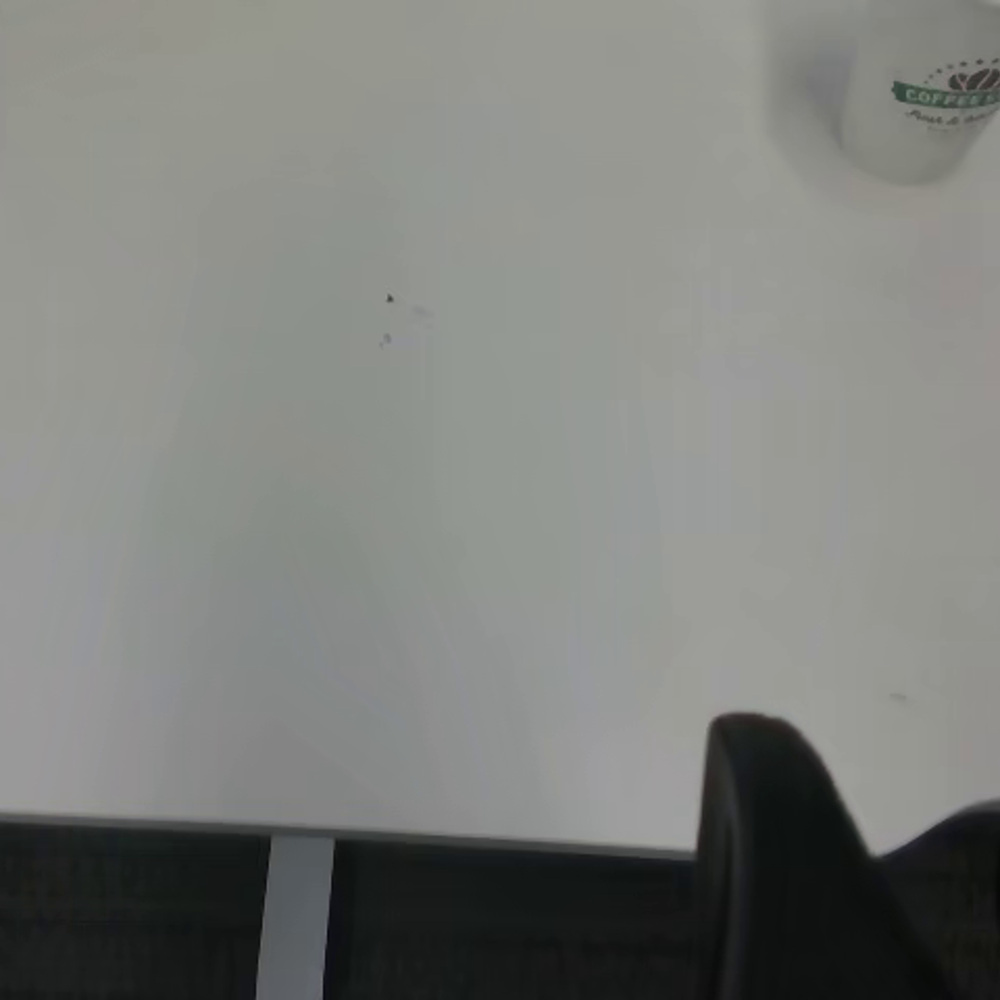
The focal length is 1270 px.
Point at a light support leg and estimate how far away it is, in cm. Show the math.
Pixel: (294, 921)
Edges: (264, 916), (328, 922)
Size in the image = √((328 - 264)² + (922 - 916)²) = 64 px
True size ≈ 6.0 cm
Distance = focal length × true size / size in the image = 1270 × 6.0 / 64 = 119.1 cm
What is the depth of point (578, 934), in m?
1.176
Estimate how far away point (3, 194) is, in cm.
59.5
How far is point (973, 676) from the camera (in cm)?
48.6
